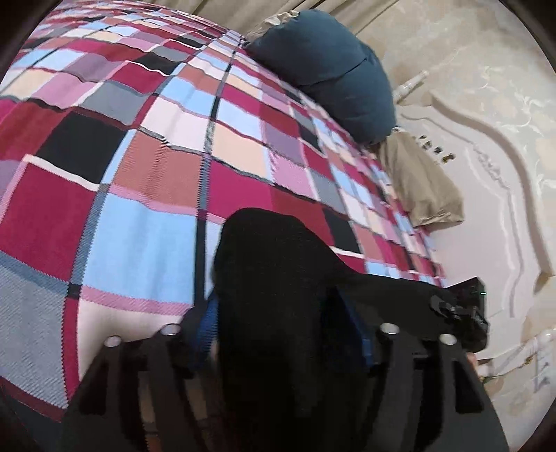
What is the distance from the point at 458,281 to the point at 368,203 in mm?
621

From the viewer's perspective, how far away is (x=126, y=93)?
12.3 centimetres

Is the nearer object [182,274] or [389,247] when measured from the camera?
[182,274]

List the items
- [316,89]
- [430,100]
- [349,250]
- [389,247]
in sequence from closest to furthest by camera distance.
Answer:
1. [349,250]
2. [389,247]
3. [316,89]
4. [430,100]

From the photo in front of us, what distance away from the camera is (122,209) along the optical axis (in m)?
0.09

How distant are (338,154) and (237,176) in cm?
30.5

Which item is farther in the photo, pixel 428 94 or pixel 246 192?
pixel 428 94

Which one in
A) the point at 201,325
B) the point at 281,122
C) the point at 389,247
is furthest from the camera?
the point at 389,247

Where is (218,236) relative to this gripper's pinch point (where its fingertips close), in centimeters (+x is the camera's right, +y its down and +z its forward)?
(-3.9, -3.2, 0.2)

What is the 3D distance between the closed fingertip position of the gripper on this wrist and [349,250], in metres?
0.13

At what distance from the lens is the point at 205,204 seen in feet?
0.45

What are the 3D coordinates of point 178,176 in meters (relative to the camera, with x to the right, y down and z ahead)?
(-0.069, -0.038, 0.130)

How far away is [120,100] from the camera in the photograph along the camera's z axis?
0.12 metres

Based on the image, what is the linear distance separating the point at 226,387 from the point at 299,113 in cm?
43.2

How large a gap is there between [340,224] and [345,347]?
186 mm

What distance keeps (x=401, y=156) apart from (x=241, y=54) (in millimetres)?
609

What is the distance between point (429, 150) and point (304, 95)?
71.8 cm

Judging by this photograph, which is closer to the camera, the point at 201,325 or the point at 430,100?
the point at 201,325

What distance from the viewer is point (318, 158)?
0.32 m

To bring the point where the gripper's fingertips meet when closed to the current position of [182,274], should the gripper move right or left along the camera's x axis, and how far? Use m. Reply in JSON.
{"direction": "left", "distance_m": 0.051}

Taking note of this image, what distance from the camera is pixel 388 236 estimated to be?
14.81 inches

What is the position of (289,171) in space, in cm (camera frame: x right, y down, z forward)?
(1.1, -6.9, 23.4)

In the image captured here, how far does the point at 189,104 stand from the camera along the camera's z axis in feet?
0.57

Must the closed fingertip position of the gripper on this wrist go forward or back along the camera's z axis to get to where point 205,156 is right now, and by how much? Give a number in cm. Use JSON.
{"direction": "forward", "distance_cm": 2.7}

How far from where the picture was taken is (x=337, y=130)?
0.52 m

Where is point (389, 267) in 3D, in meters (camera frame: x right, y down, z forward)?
(0.173, 0.055, 0.303)

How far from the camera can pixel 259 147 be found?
0.22 metres
